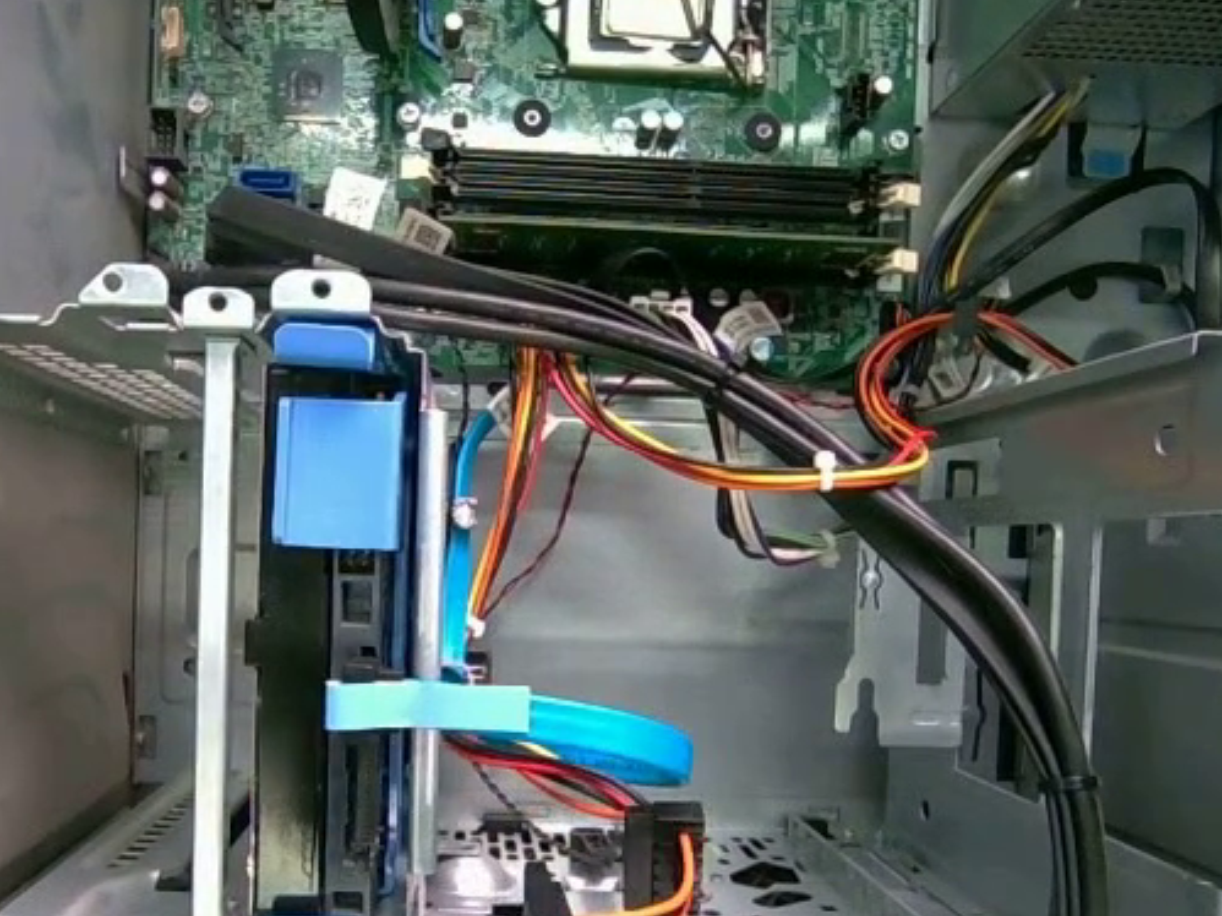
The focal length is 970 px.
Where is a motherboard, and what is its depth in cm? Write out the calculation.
Pixel: (625, 138)
Edge pixels: (157, 181), (912, 181)
Span in pixels = 912 − 157 = 755 px
Real span ≈ 23.1 cm
Distance = focal length × real span ÷ span in pixels = 970 × 23.1 ÷ 755 = 29.7 cm
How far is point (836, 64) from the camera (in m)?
0.31
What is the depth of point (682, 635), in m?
0.33
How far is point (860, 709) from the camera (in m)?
0.28
